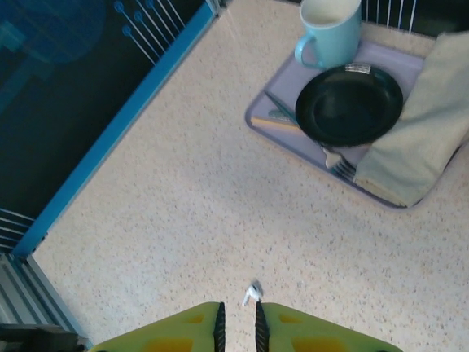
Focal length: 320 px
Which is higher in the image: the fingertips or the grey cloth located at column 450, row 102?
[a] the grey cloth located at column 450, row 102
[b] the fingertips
a

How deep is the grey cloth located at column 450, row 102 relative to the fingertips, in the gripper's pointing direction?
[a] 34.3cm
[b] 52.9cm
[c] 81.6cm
a

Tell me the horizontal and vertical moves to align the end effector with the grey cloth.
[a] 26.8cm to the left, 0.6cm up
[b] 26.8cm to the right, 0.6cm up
b

